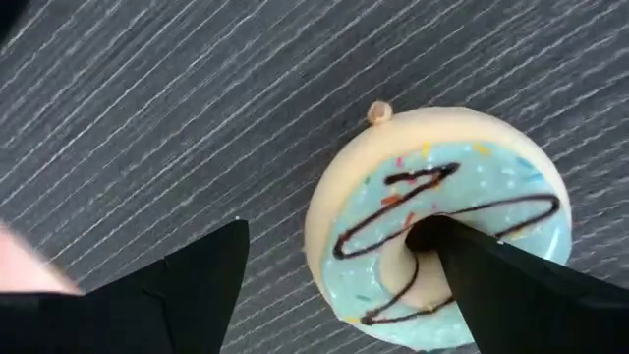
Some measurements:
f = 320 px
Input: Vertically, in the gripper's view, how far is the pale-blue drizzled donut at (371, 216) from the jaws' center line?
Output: 1.4cm up.
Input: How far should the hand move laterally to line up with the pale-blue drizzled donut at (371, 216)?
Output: 0.6cm to the right.
